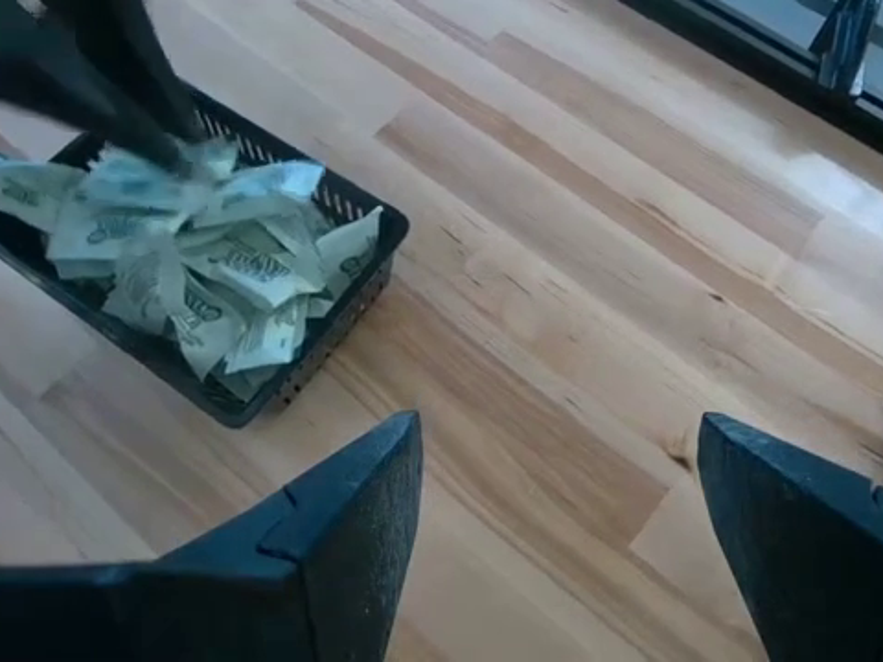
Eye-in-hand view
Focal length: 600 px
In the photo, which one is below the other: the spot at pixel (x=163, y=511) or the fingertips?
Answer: In the photo, the spot at pixel (x=163, y=511) is below the fingertips.
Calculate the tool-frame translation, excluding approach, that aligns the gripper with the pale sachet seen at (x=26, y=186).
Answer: The sideways and vertical offset from the gripper's axis to the pale sachet seen at (x=26, y=186) is 21.8 centimetres to the left and 2.5 centimetres up.
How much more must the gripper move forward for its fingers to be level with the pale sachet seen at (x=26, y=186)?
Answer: I'd say 15.9 centimetres.
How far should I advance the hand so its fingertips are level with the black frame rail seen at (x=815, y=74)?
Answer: I'd say 28.9 centimetres.
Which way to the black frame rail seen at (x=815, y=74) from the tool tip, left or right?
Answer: Right.
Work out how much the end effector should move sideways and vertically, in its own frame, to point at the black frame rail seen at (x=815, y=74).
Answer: It's 16.8 centimetres to the right and 7.5 centimetres up.
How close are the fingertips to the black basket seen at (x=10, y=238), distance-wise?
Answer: Something like 27.8 centimetres.
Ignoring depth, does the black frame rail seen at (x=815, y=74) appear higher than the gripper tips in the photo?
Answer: Yes.
